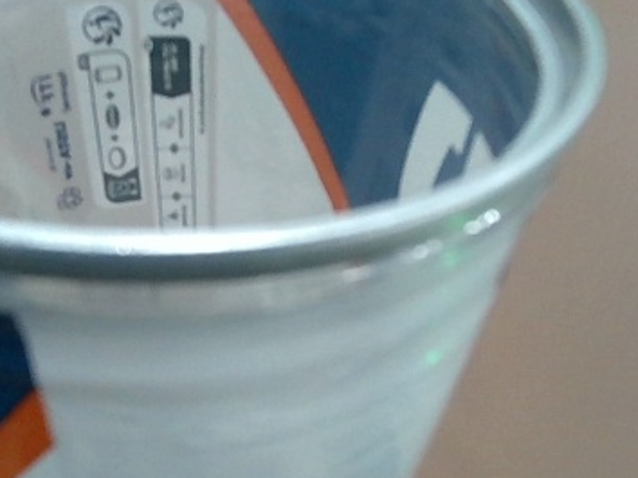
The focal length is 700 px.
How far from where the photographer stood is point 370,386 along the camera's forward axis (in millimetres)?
85

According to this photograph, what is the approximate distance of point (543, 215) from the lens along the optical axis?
374 millimetres

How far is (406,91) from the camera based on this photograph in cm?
13.7

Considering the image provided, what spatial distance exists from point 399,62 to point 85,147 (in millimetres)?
64

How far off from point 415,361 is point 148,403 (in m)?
0.070

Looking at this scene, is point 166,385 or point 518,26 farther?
point 518,26

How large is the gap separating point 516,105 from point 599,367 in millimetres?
275

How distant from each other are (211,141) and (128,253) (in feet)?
0.272

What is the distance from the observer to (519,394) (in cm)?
34.6

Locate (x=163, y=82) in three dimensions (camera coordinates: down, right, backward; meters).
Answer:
(-0.032, -0.032, -0.141)

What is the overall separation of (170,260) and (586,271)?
341 mm

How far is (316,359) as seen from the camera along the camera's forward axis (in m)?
0.080

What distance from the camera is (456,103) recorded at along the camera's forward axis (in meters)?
0.134

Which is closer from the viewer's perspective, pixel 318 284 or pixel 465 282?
pixel 318 284

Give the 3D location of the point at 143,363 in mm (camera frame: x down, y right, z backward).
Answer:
(13, -19, -72)

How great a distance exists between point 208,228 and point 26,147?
4.2cm

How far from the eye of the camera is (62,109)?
13.5 cm

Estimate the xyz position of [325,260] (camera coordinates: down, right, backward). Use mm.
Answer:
(2, 1, -78)

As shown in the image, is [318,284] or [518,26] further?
[518,26]

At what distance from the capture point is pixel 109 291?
69 mm

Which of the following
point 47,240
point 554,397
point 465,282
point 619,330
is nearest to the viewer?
point 47,240

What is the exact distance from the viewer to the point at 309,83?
5.66 inches

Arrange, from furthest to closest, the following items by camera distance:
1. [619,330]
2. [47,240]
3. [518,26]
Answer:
[619,330], [518,26], [47,240]
